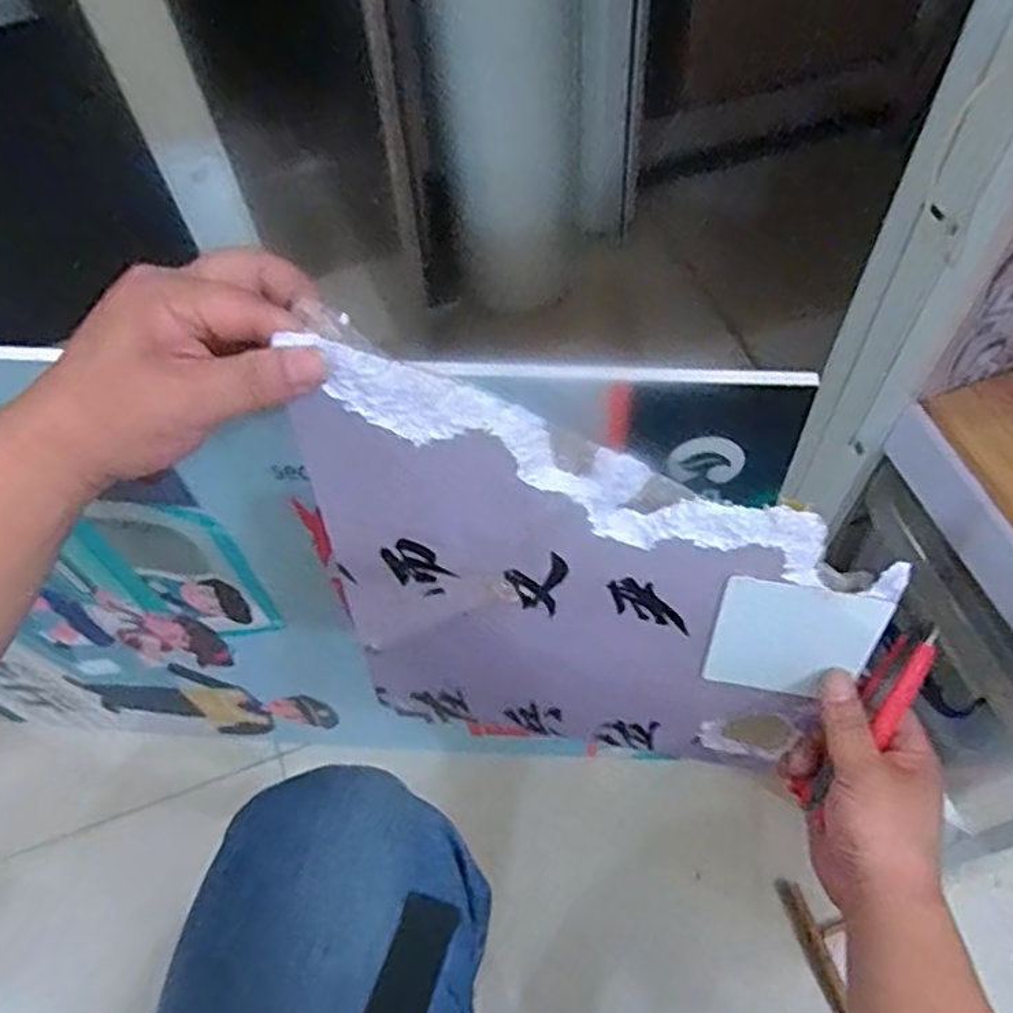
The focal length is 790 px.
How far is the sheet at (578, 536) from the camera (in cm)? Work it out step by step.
Edges: (271, 341), (909, 581)
True span: about 41.7 cm
Apparent span = sqrt((909 - 271)^2 + (581 - 341)^2) = 682 px
Distance = focal length * true span / apparent span = 790 * 41.7 / 682 = 48.3 cm
